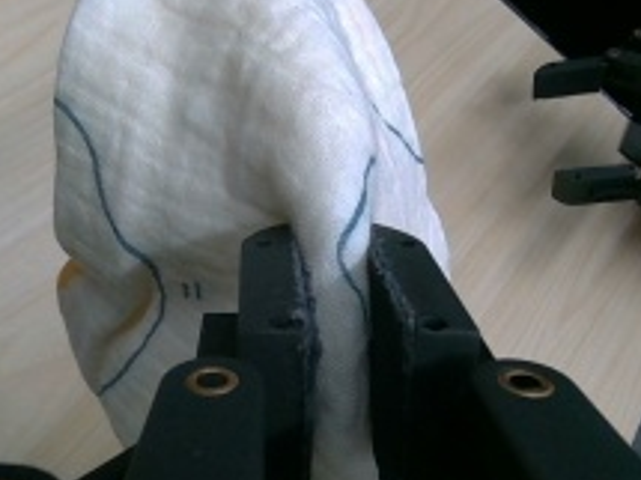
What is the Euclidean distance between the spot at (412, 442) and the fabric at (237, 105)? 56 mm
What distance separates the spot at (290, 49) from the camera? 97 mm
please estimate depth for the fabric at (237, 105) 102 mm
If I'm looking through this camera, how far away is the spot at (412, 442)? 81 mm
